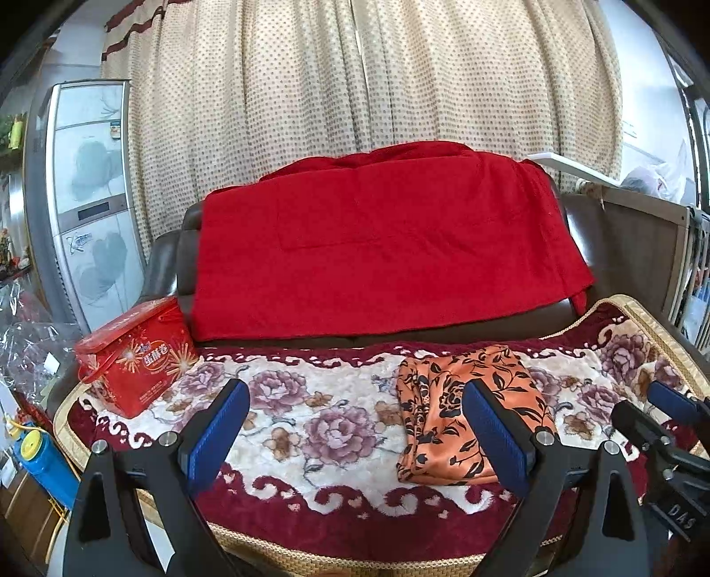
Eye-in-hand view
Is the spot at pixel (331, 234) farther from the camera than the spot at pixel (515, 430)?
Yes

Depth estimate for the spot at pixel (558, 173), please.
834 mm

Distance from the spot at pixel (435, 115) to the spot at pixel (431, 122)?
38 mm

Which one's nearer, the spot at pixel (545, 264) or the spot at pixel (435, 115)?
The spot at pixel (545, 264)

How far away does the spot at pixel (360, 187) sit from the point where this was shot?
815 mm

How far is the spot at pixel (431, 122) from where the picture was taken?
870 mm

